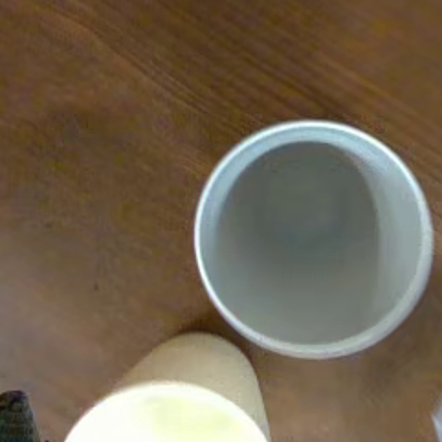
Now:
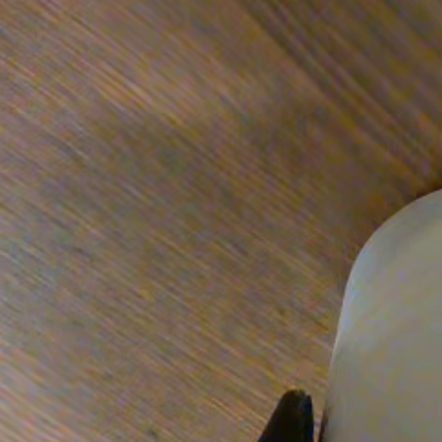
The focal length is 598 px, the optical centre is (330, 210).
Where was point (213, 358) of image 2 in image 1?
[121, 233]
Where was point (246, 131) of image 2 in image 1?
[121, 107]
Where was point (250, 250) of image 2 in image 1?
[132, 168]
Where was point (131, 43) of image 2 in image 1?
[62, 72]
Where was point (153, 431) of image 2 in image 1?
[93, 284]
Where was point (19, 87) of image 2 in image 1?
[11, 100]
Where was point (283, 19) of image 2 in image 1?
[131, 52]
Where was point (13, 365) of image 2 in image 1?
[14, 252]
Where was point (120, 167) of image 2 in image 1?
[62, 133]
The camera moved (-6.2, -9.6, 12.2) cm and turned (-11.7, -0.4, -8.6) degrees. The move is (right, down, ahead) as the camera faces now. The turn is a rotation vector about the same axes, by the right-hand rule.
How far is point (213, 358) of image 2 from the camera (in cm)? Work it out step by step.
Same point in image 1: (121, 233)
Lens distortion: small
With the camera's turn undone = (121, 233) rotated by (11.7, 0.4, 8.6) degrees = (130, 78)
Shift in y = 78 - 358 = -280 px
Pixels from centre = 78 - 210 = -132 px
Depth = (focal length · move down - pixels from centre · move ahead) / shift = (598 · (-9.6) - (-132) · 12.2) / (-280) = (-5740.8 - (-1610.4)) / (-280) = -4130.4 / (-280) = 14.8 cm
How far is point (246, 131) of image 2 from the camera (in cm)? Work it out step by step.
Same point in image 1: (121, 107)
Lens distortion: small
With the camera's turn undone = (121, 107) rotated by (11.7, 0.4, 8.6) degrees = (141, -57)
Shift in y = -57 - 131 = -188 px
Pixels from centre = -57 - 210 = -267 px
Depth = (focal length · move down - pixels from centre · move ahead) / shift = (598 · (-9.6) - (-267) · 12.2) / (-188) = (-5740.8 - (-3257.4)) / (-188) = -2483.4 / (-188) = 13.2 cm
